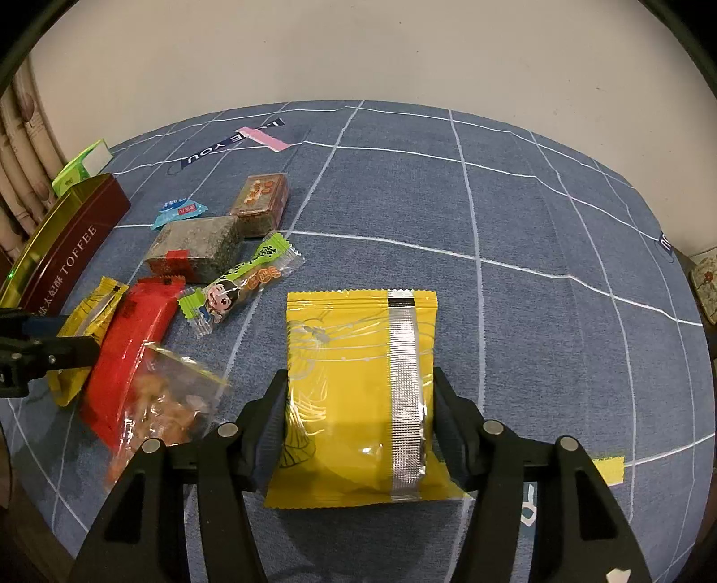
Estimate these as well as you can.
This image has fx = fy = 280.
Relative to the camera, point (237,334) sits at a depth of 138 millimetres.
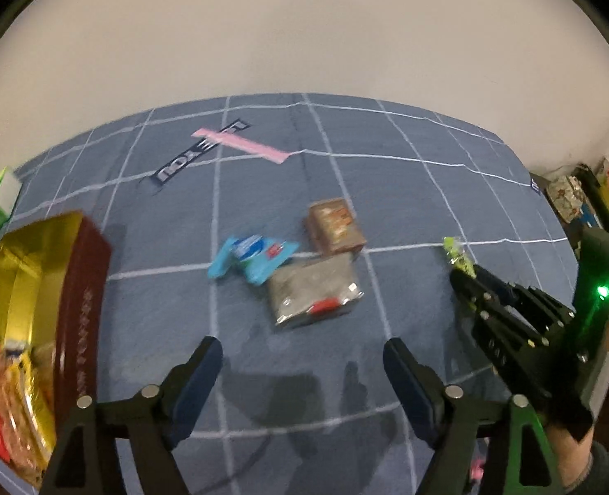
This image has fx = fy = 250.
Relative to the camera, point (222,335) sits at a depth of 161 millimetres.
